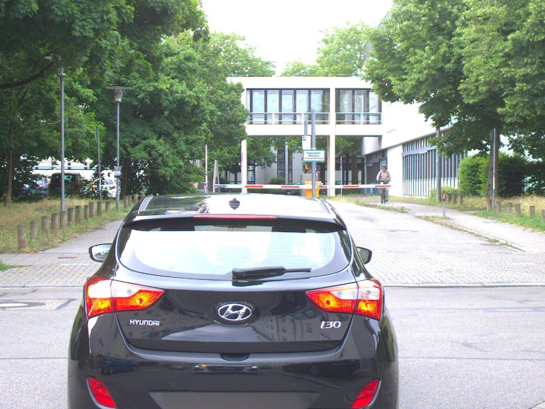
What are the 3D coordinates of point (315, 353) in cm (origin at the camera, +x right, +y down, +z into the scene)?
(21, 73, 576)

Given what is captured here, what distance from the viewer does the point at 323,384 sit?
568 cm

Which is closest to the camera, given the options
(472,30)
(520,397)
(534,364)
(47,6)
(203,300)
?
(203,300)

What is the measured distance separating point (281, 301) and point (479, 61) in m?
34.8

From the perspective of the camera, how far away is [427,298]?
15968mm

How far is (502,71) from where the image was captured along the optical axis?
3816cm

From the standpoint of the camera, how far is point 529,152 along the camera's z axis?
164 feet

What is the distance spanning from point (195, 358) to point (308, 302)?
2.07 feet

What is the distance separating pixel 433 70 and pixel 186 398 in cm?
3711

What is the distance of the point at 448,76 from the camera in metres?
42.4

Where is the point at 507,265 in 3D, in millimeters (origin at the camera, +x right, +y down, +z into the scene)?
(4178, 1080, 20845)

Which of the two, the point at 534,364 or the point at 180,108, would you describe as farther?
the point at 180,108

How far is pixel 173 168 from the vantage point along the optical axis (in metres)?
50.7

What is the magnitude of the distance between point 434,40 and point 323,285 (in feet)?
128

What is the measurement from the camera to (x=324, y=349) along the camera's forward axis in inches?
226

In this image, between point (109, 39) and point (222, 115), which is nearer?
point (109, 39)

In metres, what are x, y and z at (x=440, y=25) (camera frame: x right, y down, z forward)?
(6.13, -6.48, 42.55)

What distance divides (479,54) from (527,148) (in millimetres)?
10835

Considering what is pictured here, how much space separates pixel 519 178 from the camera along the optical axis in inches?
1968

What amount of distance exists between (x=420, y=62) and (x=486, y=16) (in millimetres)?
5182

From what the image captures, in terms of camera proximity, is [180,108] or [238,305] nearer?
[238,305]

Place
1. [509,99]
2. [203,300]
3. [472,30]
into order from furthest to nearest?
1. [509,99]
2. [472,30]
3. [203,300]

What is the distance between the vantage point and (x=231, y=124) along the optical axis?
193ft
